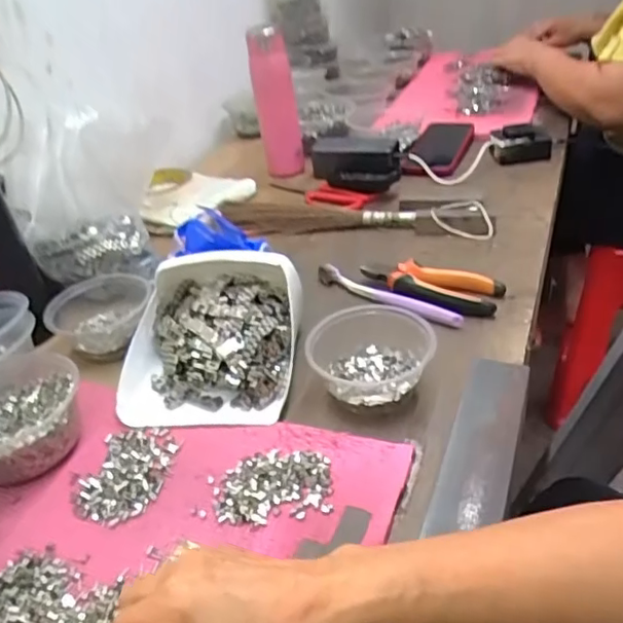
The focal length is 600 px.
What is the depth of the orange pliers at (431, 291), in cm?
63.4
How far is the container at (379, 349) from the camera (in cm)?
52.7
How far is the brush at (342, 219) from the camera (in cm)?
78.7
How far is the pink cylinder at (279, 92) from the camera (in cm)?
93.2
